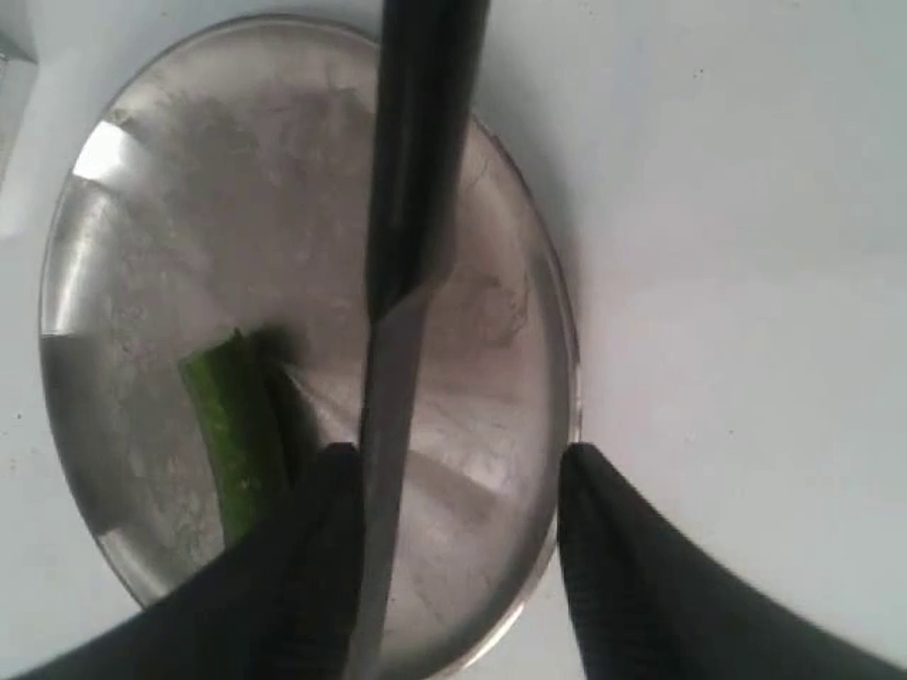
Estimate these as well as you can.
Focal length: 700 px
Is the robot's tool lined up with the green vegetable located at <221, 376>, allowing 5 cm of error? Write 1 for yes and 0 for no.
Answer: 0
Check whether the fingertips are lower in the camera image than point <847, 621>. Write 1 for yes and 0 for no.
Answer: 0
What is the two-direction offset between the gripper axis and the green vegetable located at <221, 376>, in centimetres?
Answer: left 8.8; down 4.5
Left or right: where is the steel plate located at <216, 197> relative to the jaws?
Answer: left
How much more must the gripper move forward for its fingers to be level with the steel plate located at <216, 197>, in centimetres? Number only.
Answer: 19.0
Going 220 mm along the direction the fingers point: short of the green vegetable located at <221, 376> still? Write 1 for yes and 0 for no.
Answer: 0
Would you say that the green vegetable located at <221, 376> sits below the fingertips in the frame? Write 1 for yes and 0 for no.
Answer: 0
